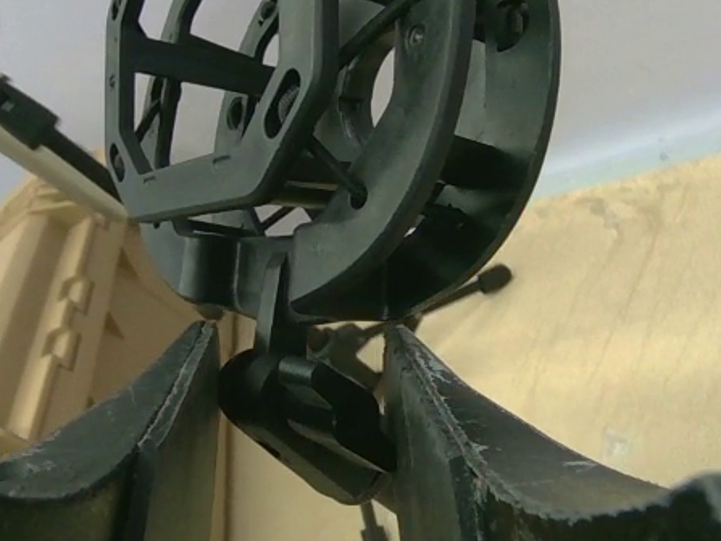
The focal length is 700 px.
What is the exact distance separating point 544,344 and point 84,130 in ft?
1.433

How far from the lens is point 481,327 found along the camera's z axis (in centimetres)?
45.8

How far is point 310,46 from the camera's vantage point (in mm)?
106

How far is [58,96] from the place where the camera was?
0.580 m

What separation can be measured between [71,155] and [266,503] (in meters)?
0.281

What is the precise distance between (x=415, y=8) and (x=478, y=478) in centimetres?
7.5

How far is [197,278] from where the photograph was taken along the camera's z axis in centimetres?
14.2

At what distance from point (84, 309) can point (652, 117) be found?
38.1 centimetres

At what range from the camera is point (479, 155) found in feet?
0.401

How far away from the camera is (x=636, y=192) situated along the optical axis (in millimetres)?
440

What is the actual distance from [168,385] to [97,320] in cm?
37.9

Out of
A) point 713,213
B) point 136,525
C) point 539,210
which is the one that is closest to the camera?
point 136,525

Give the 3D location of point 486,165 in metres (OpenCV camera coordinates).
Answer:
(0.022, -0.018, 0.123)

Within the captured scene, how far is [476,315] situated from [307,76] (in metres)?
0.373

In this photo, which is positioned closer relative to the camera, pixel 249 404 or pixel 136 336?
pixel 249 404

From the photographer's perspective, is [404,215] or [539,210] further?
[539,210]

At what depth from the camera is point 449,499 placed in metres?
0.079

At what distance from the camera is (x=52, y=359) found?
1.310 feet

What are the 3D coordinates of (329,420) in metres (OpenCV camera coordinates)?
(-0.005, 0.026, 0.121)

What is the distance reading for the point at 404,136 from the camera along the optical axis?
110mm

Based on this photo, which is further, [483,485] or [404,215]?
[404,215]

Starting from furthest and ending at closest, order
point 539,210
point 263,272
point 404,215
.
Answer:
point 539,210 → point 263,272 → point 404,215

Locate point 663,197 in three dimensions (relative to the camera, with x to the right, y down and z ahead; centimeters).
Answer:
(17.8, -4.3, 42.4)
